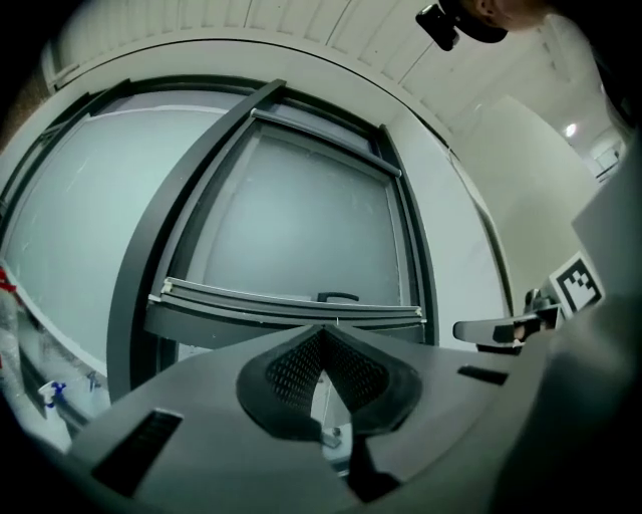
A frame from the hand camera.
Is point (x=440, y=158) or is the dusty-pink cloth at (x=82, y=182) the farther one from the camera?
I can't tell, because I don't see any dusty-pink cloth.
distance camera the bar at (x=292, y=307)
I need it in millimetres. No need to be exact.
It's 344 mm away.
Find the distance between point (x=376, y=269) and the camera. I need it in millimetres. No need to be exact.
Around 578 mm.
